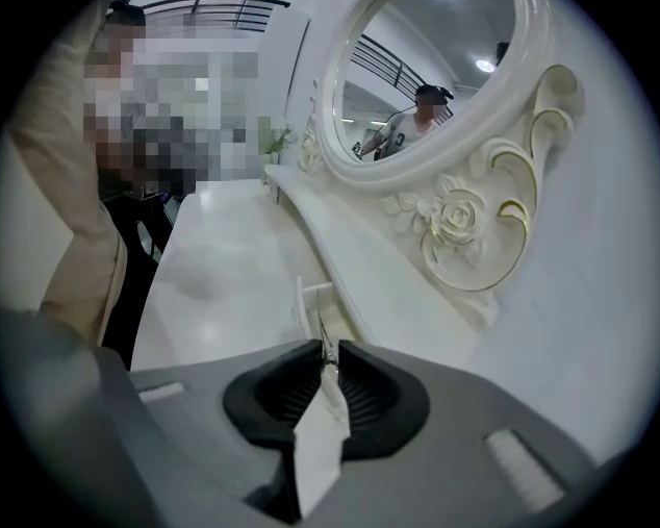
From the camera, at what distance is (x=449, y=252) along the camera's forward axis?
0.581 ft

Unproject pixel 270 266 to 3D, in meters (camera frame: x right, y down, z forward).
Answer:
(-0.116, 0.004, 0.293)

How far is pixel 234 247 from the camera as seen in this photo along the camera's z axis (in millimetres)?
307

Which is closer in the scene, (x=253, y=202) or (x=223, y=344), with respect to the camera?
(x=223, y=344)

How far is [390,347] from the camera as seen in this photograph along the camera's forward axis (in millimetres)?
130

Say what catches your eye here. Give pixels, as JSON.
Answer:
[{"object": "thin makeup stick", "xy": [325, 348]}]

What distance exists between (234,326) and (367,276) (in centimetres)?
19.6

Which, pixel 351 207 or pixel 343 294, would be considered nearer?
pixel 343 294

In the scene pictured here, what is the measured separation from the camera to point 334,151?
1.116ft

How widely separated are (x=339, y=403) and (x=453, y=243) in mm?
238

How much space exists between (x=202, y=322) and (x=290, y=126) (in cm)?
66.4

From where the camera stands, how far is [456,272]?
0.172 meters

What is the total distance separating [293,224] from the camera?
1.373 ft

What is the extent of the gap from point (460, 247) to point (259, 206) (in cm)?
50.9

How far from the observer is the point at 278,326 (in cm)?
21.3

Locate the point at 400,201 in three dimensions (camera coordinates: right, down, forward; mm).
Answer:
(113, -101, 232)

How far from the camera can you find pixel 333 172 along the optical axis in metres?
0.353

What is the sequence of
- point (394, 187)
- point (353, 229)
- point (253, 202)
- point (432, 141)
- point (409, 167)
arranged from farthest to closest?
point (253, 202), point (353, 229), point (394, 187), point (409, 167), point (432, 141)
